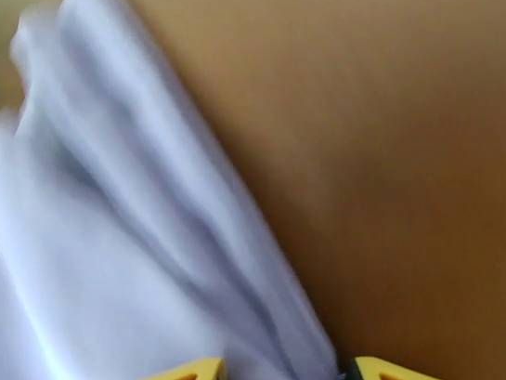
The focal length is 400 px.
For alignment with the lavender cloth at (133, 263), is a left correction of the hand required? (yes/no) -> Yes.
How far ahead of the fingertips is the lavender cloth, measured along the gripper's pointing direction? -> 0.025 m more.
